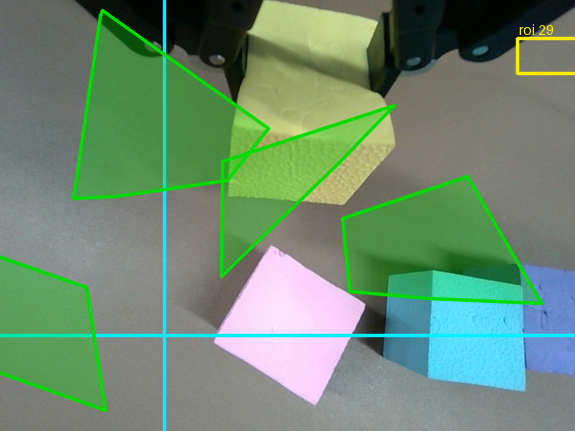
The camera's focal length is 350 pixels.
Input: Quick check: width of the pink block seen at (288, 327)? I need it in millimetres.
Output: 64 millimeters.
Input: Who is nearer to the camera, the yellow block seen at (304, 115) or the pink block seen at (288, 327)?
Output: The yellow block.
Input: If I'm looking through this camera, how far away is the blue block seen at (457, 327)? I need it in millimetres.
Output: 197 millimeters.
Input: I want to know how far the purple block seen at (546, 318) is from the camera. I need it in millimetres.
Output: 208 millimeters.
